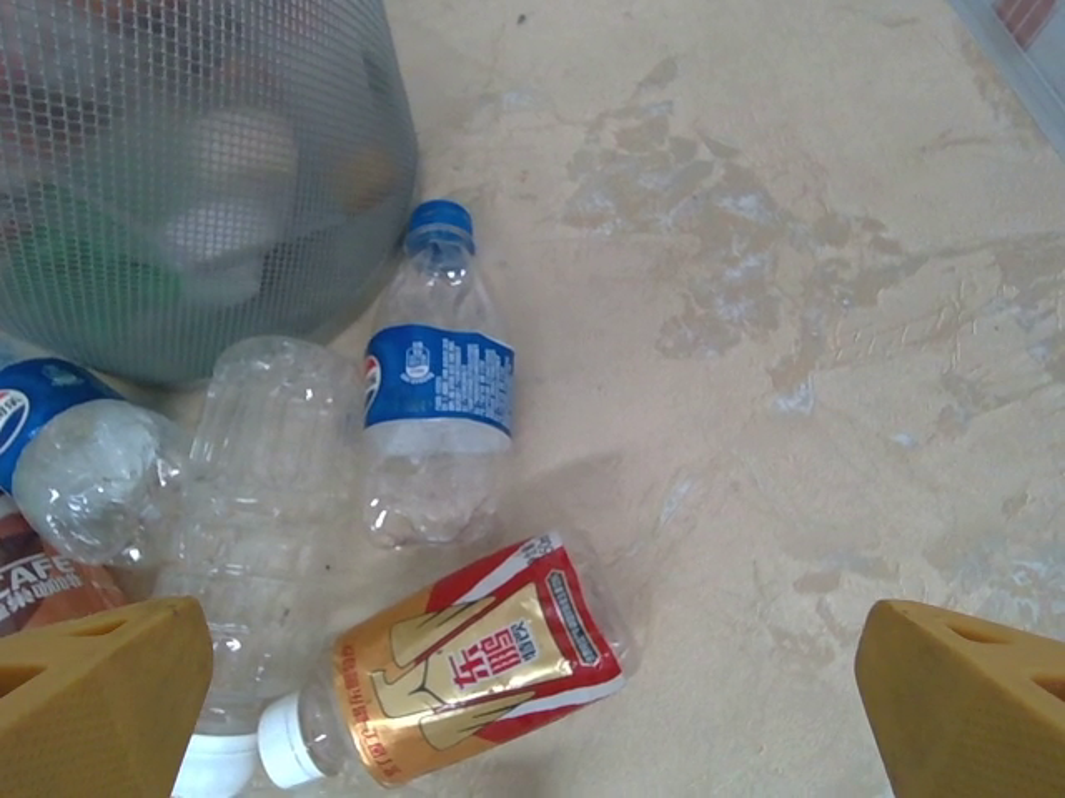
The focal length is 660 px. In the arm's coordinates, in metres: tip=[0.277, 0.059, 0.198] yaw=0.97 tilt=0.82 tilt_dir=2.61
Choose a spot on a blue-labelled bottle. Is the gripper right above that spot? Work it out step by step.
Blue-labelled bottle: at (438, 349)
Going straight down, the gripper lands at: (565, 631)
Error right in the picture ≈ -0.050 m
Error up in the picture ≈ 0.106 m
Picture right, in the arm's axes = (cos(yaw), sin(yaw)) = (cos(0.97), sin(0.97)) = (0.565, 0.825)
Picture up, in the arm's axes = (-sin(yaw), cos(yaw)) = (-0.825, 0.565)
Move = error right * picture right + error up * picture up = -0.050 * (0.565, 0.825) + 0.106 * (-0.825, 0.565) = (-0.116, 0.019) m
Target = tip + move = (0.277, 0.059) + (-0.116, 0.019) = (0.161, 0.078) m
Distance to move = sqrt((-0.116)^2 + 0.019^2) = 0.118 m
Lined up (within 0.02 m)? 0.118 >= 0.02, so no
